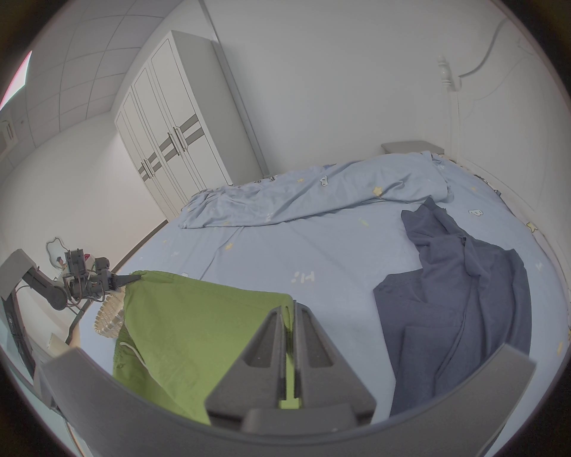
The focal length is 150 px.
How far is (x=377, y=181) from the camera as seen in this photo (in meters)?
0.454

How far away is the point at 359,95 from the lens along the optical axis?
909 mm

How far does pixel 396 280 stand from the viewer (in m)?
0.236

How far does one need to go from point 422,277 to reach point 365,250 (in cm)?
13.3

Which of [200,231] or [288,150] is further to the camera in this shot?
[288,150]

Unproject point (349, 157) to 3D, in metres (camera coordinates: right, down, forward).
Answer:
(0.583, -0.633, 1.247)

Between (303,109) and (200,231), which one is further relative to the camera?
(303,109)

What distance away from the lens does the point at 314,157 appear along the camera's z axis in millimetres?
1360

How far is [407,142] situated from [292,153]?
103.9 centimetres

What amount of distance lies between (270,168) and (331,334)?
159.2 cm

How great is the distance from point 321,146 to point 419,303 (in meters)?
1.395

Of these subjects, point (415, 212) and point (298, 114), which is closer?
point (415, 212)

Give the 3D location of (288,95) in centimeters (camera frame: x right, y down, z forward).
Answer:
(3.4, -114.2, 106.5)

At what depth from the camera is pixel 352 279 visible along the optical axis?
0.918 ft

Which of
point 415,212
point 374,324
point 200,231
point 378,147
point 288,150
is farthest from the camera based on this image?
point 288,150

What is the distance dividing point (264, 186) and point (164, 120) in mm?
1223

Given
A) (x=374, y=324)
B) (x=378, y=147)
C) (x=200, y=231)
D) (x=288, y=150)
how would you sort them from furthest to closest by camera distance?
(x=288, y=150) > (x=378, y=147) > (x=200, y=231) > (x=374, y=324)

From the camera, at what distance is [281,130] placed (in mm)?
1287

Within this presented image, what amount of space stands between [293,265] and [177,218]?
44.99 inches

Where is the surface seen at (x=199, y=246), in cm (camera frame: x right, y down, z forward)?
(-35.2, 7.4, 58.5)

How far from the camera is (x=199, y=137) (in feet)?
3.336

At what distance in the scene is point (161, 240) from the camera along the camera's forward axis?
82.1cm

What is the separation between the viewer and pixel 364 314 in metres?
0.219
